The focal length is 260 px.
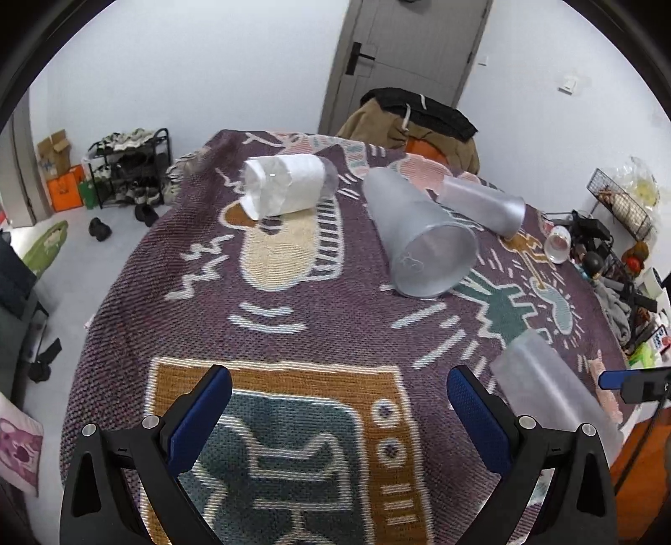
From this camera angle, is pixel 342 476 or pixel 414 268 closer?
pixel 342 476

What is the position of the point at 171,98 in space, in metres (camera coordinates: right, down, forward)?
(-1.058, -1.226, 1.031)

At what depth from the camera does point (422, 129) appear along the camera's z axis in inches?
35.22

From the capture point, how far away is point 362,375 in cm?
18.2

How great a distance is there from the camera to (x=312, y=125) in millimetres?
1430

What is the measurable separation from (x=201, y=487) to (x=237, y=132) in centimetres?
49.5

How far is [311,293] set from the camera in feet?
0.727

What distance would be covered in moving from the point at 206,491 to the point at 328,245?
245 millimetres

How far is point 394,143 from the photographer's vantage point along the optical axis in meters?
0.940

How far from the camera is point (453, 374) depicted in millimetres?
106

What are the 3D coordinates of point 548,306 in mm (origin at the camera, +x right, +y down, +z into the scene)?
(326, 24, 301)

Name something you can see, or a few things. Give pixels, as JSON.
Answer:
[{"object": "shoe rack", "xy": [130, 168]}, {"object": "small glass", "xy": [558, 243]}]

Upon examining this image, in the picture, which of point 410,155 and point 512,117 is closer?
point 410,155

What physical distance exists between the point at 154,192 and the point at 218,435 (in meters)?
1.794

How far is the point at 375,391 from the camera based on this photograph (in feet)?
0.573

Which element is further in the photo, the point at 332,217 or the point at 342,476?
the point at 332,217

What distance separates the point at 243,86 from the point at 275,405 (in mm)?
1722

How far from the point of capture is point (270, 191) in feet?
0.791
